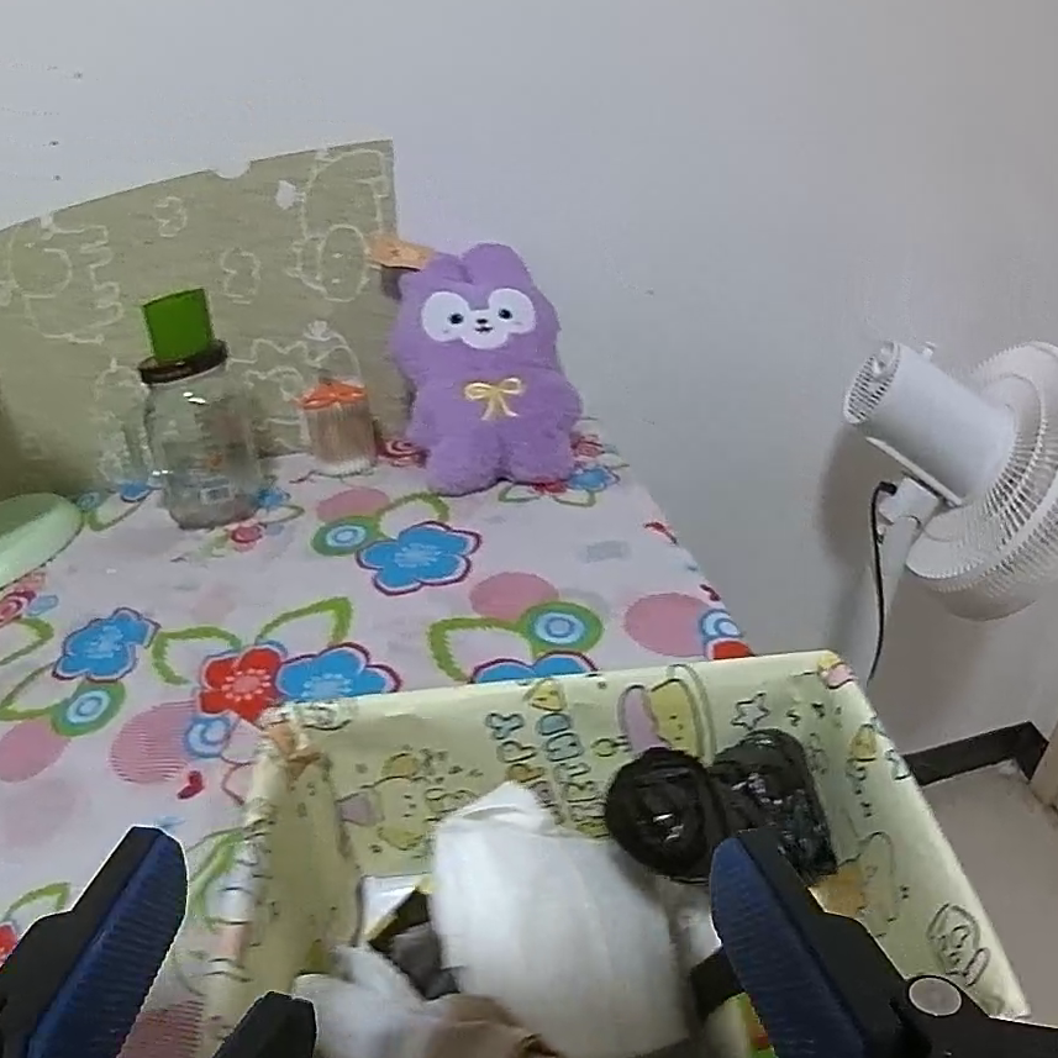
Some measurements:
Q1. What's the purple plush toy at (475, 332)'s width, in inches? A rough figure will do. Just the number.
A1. 5

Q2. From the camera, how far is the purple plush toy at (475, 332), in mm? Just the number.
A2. 562

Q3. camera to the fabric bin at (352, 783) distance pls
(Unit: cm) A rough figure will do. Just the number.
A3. 26

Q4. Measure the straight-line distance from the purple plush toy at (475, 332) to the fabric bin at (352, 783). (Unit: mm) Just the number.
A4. 422

